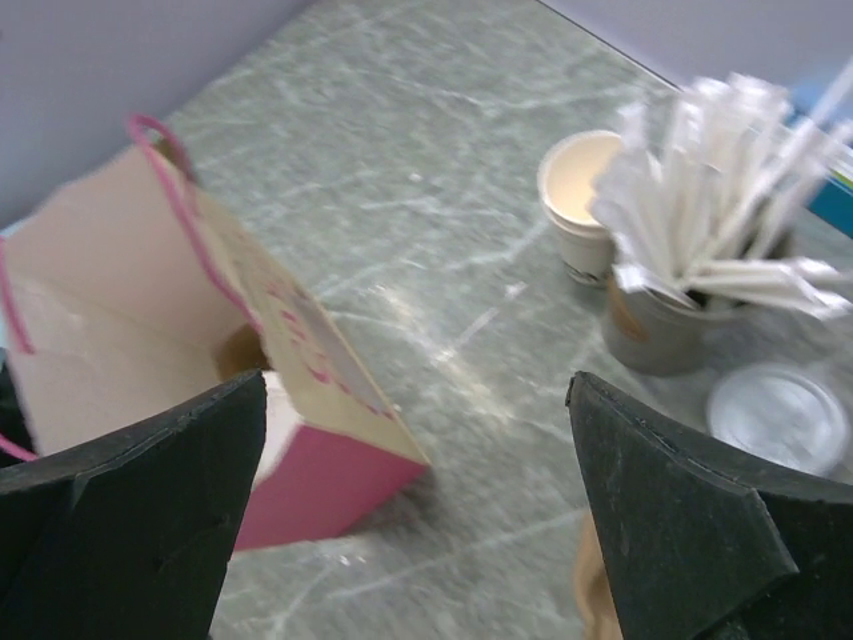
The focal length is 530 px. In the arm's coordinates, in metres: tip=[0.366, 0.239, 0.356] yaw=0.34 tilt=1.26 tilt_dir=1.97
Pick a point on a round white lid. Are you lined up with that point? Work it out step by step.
Round white lid: pixel (771, 412)
Where the gripper would land if lowered vertically: (502, 480)
Gap right in the picture ~ 0.223 m
Gap up in the picture ~ 0.047 m
Picture right, in the arm's axes = (cos(yaw), sin(yaw)) = (cos(0.34), sin(0.34)) = (0.943, 0.333)
Picture up, in the arm's axes = (-sin(yaw), cos(yaw)) = (-0.333, 0.943)
Move = gap right * picture right + gap up * picture up = 0.223 * (0.943, 0.333) + 0.047 * (-0.333, 0.943) = (0.195, 0.119) m
New position = tip + move = (0.366, 0.239) + (0.195, 0.119) = (0.561, 0.358) m
Distance to move = sqrt(0.195**2 + 0.119**2) = 0.228 m
Lined up (within 0.02 m)? 0.228 >= 0.02, so no
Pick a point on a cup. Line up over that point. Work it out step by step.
Cup: pixel (576, 160)
Where the gripper would land if lowered vertically: (502, 480)
Gap right in the picture ~ 0.079 m
Gap up in the picture ~ 0.235 m
Picture right, in the arm's axes = (cos(yaw), sin(yaw)) = (cos(0.34), sin(0.34)) = (0.943, 0.333)
Picture up, in the arm's axes = (-sin(yaw), cos(yaw)) = (-0.333, 0.943)
Move = gap right * picture right + gap up * picture up = 0.079 * (0.943, 0.333) + 0.235 * (-0.333, 0.943) = (-0.004, 0.248) m
New position = tip + move = (0.366, 0.239) + (-0.004, 0.248) = (0.362, 0.487) m
Distance to move = sqrt((-0.004)**2 + 0.248**2) = 0.248 m
Lined up to begin with (within 0.02 m)? 0.248 >= 0.02, so no
